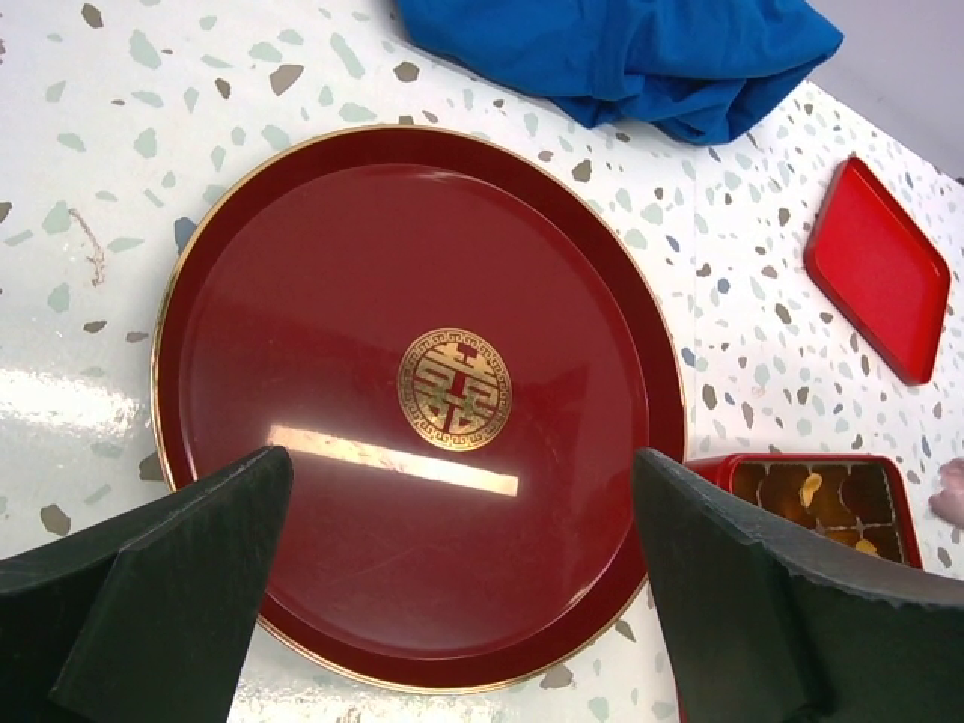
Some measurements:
Can you tell if the dark red plate at <399, 308> is to the right of your hand? (Y/N)
=> N
In the frame, are the jaws right or left of the gold emblem?
=> right
